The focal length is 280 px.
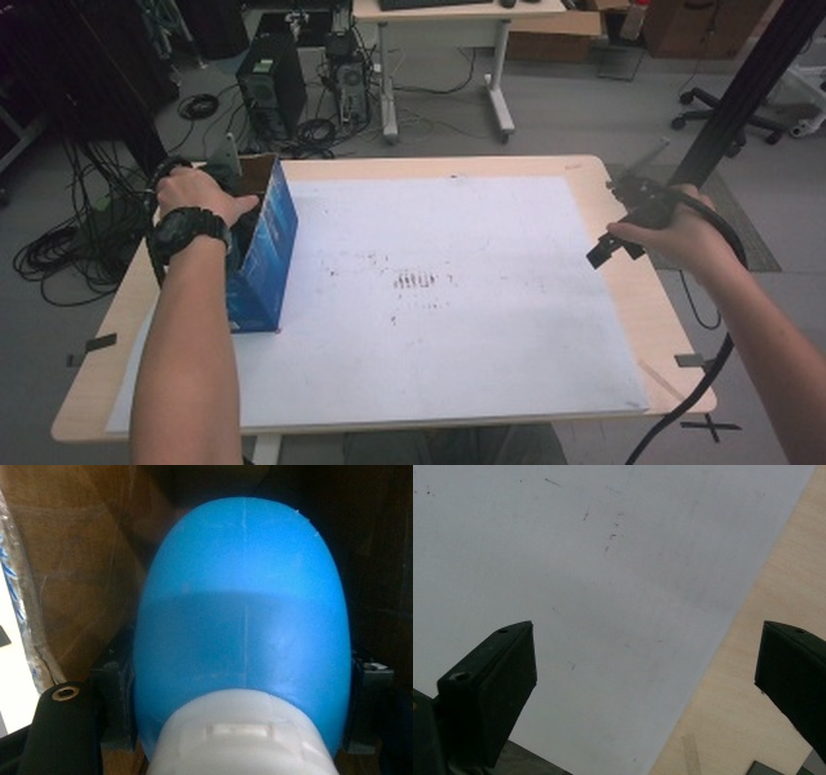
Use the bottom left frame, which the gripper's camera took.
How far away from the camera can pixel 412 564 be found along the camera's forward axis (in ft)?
0.267

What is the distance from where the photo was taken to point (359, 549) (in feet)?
0.373

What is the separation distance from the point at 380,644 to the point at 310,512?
4.89 inches

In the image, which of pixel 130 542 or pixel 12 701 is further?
pixel 12 701

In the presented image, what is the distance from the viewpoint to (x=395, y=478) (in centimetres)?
9.0

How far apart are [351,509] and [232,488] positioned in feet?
0.317

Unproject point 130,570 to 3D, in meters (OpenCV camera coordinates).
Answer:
(-0.032, -0.021, 0.117)

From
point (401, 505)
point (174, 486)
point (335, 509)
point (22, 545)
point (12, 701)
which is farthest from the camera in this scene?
point (12, 701)

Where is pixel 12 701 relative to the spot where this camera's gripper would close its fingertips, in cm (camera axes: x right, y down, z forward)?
(-22.2, 8.3, 18.8)

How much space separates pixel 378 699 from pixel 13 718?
36.8 cm

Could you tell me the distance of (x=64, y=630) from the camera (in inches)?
2.87

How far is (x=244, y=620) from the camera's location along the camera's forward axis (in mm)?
67

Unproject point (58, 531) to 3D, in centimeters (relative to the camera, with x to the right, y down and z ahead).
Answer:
(-3.7, -2.2, 7.0)

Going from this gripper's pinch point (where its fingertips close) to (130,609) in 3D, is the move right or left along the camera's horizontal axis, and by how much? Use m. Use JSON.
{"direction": "left", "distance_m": 0.038}

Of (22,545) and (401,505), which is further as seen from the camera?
(401,505)

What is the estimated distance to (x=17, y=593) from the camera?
5.9cm

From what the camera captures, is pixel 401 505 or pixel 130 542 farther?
pixel 130 542

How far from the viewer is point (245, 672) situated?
2.57 inches

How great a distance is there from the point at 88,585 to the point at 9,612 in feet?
0.770

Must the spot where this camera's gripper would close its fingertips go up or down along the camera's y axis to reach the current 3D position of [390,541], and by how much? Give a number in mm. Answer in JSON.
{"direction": "up", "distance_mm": 33}

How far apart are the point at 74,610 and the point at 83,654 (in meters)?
0.014

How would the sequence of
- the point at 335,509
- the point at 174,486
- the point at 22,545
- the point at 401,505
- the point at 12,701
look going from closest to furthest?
the point at 22,545, the point at 401,505, the point at 335,509, the point at 174,486, the point at 12,701

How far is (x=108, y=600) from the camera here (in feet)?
0.320

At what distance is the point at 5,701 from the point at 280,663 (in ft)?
1.141

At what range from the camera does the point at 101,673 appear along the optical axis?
69 mm

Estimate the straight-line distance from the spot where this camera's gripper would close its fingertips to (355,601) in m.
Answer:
0.058

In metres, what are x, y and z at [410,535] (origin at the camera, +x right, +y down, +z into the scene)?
(0.059, -0.024, 0.082)
